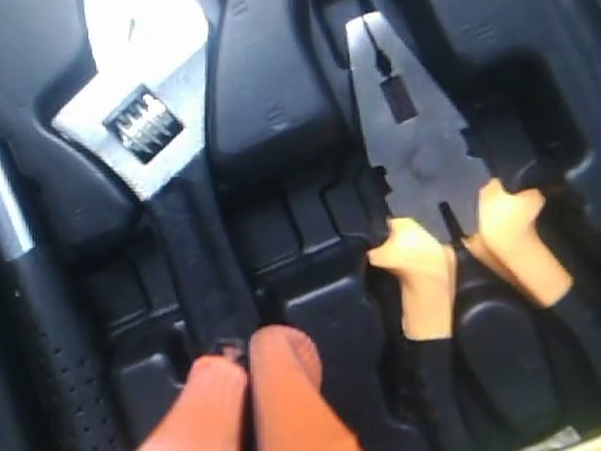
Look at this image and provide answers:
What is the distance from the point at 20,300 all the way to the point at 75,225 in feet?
0.08

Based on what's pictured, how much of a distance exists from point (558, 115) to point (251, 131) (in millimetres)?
74

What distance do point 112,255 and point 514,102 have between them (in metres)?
0.11

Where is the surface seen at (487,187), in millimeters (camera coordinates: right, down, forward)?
(46, -9, 164)

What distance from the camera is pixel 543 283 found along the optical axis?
16.2cm

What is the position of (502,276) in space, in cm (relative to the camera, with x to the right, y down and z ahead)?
(5.1, 1.3, 16.6)

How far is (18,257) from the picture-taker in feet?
0.55

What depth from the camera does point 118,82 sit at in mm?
165

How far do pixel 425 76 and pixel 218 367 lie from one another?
9.9cm

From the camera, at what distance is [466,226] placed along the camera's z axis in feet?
0.54

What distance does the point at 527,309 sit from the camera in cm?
16.4

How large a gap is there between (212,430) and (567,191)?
0.367 ft

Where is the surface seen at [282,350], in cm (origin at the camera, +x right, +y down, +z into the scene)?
(-0.3, 2.1, 10.7)

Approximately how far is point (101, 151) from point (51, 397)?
0.219ft

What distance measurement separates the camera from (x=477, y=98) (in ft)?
0.55

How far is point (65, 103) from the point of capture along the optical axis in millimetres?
167

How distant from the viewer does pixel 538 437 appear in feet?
0.54

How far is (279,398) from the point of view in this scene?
0.298ft
